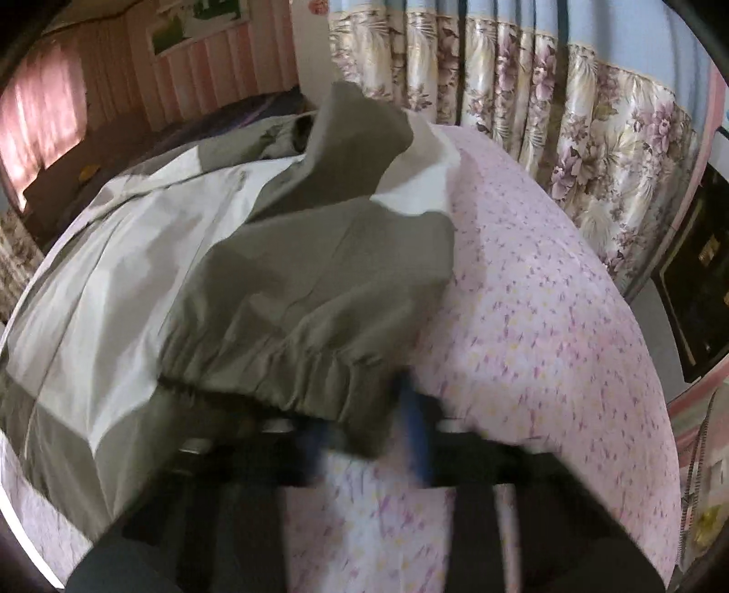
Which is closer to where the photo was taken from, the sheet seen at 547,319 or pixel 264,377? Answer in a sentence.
The sheet seen at 547,319 and pixel 264,377 differ in depth, and the closer of them is pixel 264,377.
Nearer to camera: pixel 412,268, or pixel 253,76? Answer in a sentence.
Between pixel 253,76 and pixel 412,268, the nearer to the camera turns out to be pixel 412,268.
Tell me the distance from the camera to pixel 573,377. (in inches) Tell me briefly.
Along the camera's viewing axis, pixel 573,377 is 4.9 inches out.
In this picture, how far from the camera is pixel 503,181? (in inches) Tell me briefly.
Pixel 503,181 appears at a camera distance of 10.8 inches.
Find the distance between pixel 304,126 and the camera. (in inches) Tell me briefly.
Looking through the camera, pixel 304,126 is about 12.1 inches away.
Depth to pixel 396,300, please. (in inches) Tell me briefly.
Measured from the camera, pixel 396,300 is 5.1 inches away.
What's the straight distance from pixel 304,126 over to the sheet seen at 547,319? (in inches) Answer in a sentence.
Taking depth into account, pixel 304,126 and the sheet seen at 547,319 are 13.6 inches apart.
